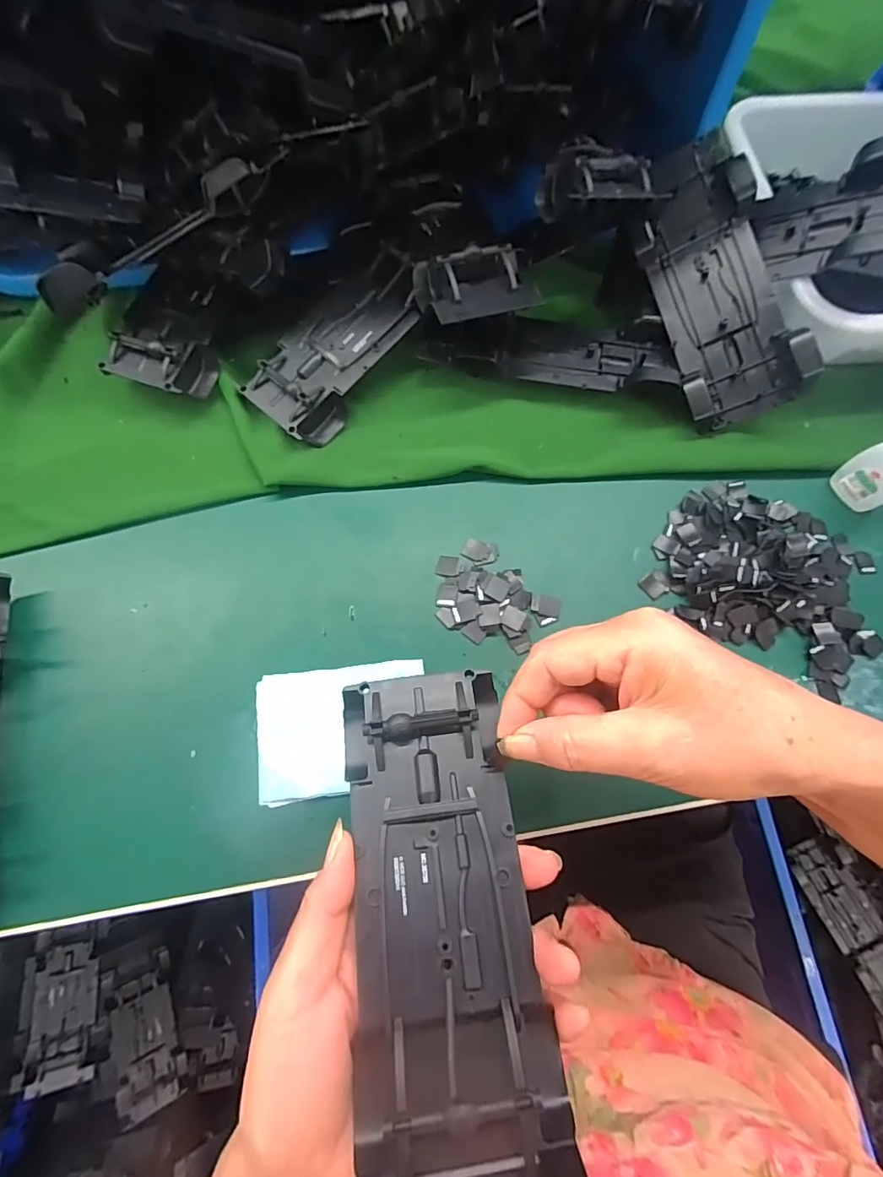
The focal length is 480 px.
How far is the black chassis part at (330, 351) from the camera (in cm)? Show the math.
Opposite edges: (409, 263), (275, 424)
Actual size ≈ 15.3 cm
Size in the image = √((409 - 275)² + (424 - 263)²) = 209 px
Depth = focal length · actual size / size in the image = 480 · 15.3 / 209 = 35.1 cm
